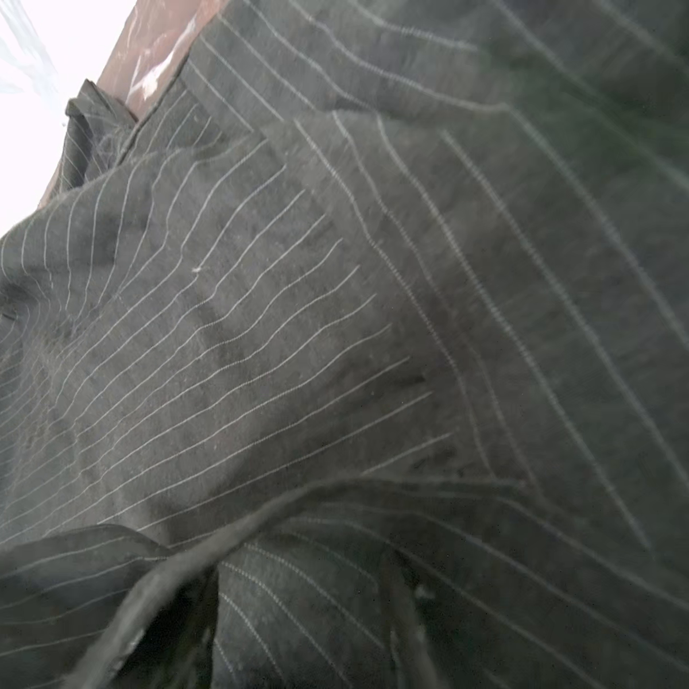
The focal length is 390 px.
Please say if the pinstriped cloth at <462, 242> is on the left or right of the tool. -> right
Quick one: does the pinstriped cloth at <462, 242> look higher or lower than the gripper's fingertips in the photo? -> higher
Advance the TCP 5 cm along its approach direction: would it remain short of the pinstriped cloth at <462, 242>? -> no
